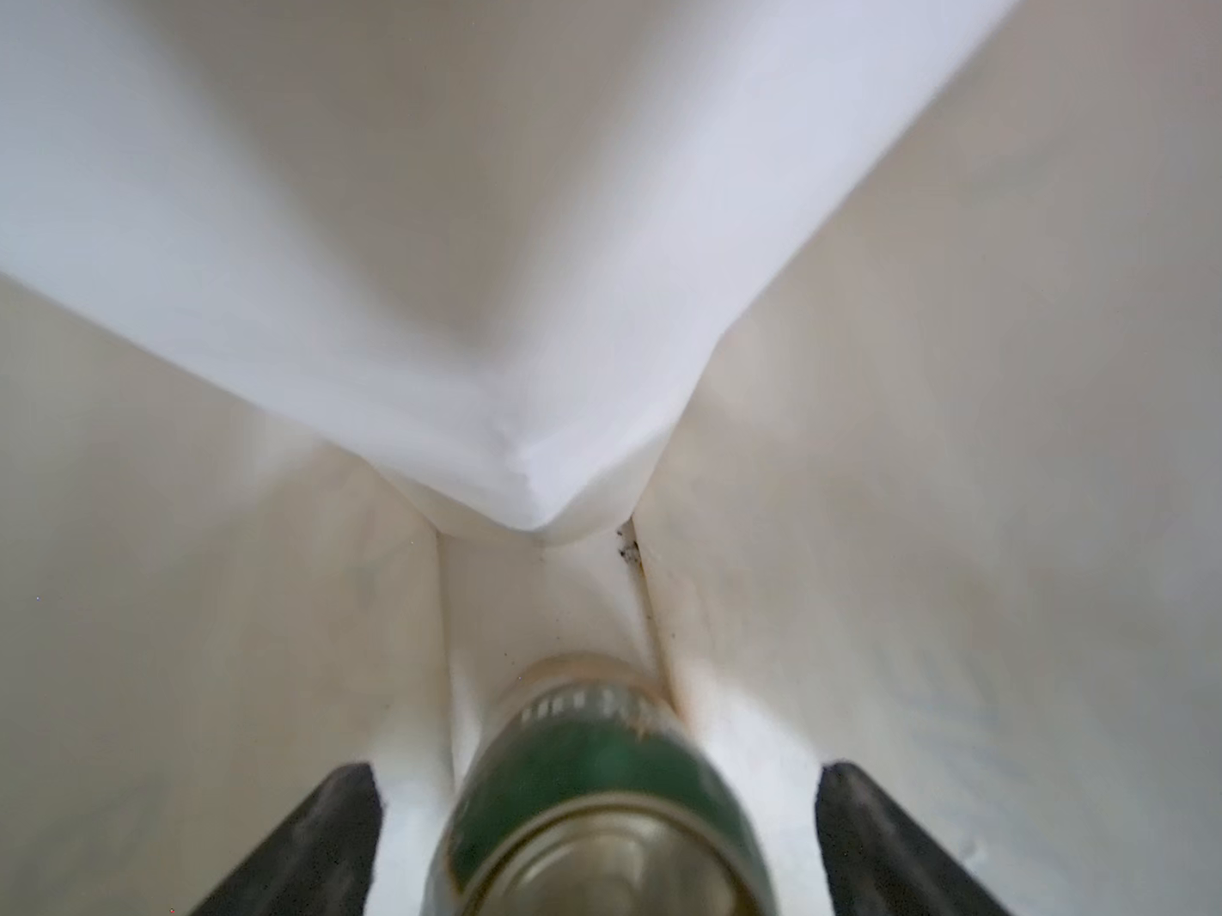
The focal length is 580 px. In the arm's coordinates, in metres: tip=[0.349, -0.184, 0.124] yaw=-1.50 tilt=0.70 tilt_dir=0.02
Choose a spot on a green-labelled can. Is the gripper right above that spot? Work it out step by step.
Green-labelled can: pixel (598, 873)
Spot straight below the gripper: (594, 798)
Gap right in the picture ≈ 0.000 m
Gap up in the picture ≈ -0.011 m
Picture right, in the arm's axes = (cos(yaw), sin(yaw)) = (cos(-1.50), sin(-1.50)) = (0.071, -0.997)
Picture up, in the arm's axes = (-sin(yaw), cos(yaw)) = (0.997, 0.071)
Move = gap right × picture right + gap up × picture up = 0.000 × (0.071, -0.997) + (-0.011) × (0.997, 0.071) = (-0.011, -0.001) m
Target = tip + move = (0.349, -0.184) + (-0.011, -0.001) = (0.338, -0.185) m
Length of the move = √((-0.011)² + (-0.001)²) = 0.011 m
Lined up (within 0.02 m)? 0.011 < 0.02, so yes
